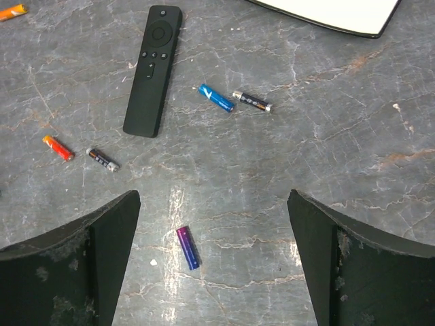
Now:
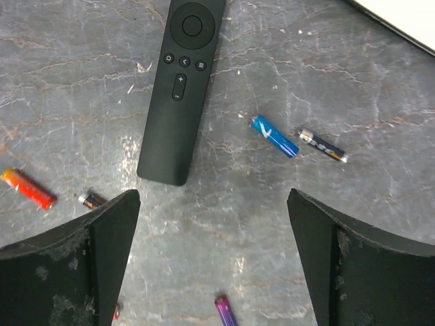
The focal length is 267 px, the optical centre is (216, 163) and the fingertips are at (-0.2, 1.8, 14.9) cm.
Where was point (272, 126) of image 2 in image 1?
[212, 89]
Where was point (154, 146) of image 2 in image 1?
[135, 111]
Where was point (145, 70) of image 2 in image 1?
[133, 67]
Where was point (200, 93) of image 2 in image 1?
[163, 73]
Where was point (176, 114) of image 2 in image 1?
[148, 88]
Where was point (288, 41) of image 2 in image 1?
[224, 35]
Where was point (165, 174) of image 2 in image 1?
[141, 129]
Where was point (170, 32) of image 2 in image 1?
[145, 39]
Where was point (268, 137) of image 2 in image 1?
[210, 98]
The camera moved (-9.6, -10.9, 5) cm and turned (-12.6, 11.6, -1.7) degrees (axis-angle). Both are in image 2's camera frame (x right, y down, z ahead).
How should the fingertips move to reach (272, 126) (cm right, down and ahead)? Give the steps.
Match in image 1: (212, 89)
Lens distortion: small
With the camera's turn undone = (212, 89) rotated by (12.6, -11.6, 1.7) degrees = (157, 17)
Shift in x = 157 - 272 = -115 px
Pixels from centre = 157 - 216 = -59 px
Depth = (focal length * move right - pixels from centre * move ahead) / shift = (267 * (-9.6) - (-59) * 5) / (-115) = (-2563.2 - (-295)) / (-115) = -2268.2 / (-115) = 19.7 cm
Right of the camera = (x - centre x) * depth / focal length = (272 - 216) * 19.7 / 267 = 4.1 cm
Down from the camera = (y - centre y) * depth / focal length = (126 - 163) * 19.7 / 267 = -2.7 cm
From the fingertips = (right, down, depth) - fingertips = (4.1, -2.7, 19.7) - (-0.2, 1.8, 14.9) = (4.3, -4.5, 4.8) cm
Would the fingertips close on that exact spot? no
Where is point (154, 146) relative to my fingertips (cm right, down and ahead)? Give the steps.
Match in image 1: (135, 111)
Lens distortion: small
With the camera's turn undone = (135, 111) rotated by (12.6, -11.6, 1.7) degrees = (65, 34)
Shift in y = 34 - 146 = -112 px
Pixels from centre = 34 - 163 = -129 px
Depth = (focal length * move down - pixels from centre * move ahead) / shift = (267 * (-10.9) - (-129) * 5) / (-112) = (-2910.3 - (-645)) / (-112) = -2265.3 / (-112) = 20.2 cm
Right of the camera = (x - centre x) * depth / focal length = (154 - 216) * 20.2 / 267 = -4.7 cm
Down from the camera = (y - centre y) * depth / focal length = (146 - 163) * 20.2 / 267 = -1.3 cm
From the fingertips = (right, down, depth) - fingertips = (-4.7, -1.3, 20.2) - (-0.2, 1.8, 14.9) = (-4.5, -3.1, 5.3) cm
Would the fingertips close on that exact spot? no
